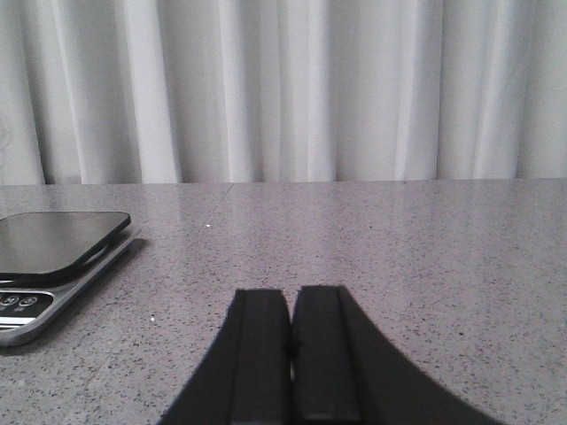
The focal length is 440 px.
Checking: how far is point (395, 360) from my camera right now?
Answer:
Approximately 7.5 centimetres
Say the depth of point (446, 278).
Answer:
Approximately 38.5 centimetres
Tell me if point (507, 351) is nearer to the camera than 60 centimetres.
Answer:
Yes
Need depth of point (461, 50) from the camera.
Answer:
Approximately 65.7 centimetres
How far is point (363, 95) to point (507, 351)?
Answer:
Approximately 48.1 centimetres
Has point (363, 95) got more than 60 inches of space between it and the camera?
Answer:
No
